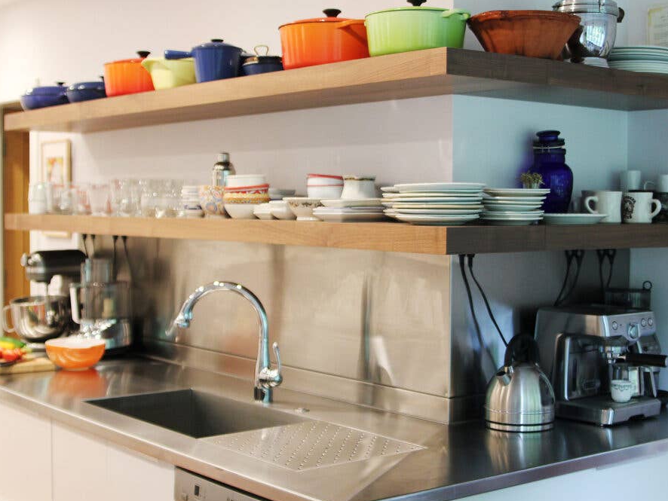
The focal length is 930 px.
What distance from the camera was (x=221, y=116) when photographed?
3.13 meters

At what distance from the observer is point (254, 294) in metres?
3.02

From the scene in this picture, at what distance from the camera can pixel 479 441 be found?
222cm

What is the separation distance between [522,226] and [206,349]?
5.12 feet

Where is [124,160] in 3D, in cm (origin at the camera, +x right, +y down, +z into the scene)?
(-84, -36, 374)

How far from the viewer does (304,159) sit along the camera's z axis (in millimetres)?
2859

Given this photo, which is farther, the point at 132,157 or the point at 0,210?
the point at 0,210

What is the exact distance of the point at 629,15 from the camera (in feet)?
8.98

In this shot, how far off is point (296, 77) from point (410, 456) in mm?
975

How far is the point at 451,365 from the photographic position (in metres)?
2.40

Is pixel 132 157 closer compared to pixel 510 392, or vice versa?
pixel 510 392

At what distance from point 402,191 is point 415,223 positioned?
0.08m

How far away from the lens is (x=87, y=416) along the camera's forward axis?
2.57m

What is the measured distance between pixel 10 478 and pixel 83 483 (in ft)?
1.60

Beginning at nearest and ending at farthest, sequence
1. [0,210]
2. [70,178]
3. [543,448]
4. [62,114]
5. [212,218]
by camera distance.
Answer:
1. [543,448]
2. [212,218]
3. [62,114]
4. [70,178]
5. [0,210]

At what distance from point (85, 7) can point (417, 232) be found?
8.65 ft

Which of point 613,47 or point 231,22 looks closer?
point 613,47

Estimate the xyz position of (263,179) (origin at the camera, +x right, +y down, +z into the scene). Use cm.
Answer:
(-20, -20, 269)

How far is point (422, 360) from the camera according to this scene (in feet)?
8.16

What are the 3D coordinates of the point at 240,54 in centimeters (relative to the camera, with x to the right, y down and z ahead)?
(-27, -57, 270)

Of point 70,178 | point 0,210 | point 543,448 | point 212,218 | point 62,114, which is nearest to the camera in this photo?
point 543,448

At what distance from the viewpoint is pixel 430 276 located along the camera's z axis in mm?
2450

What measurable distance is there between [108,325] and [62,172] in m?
0.99
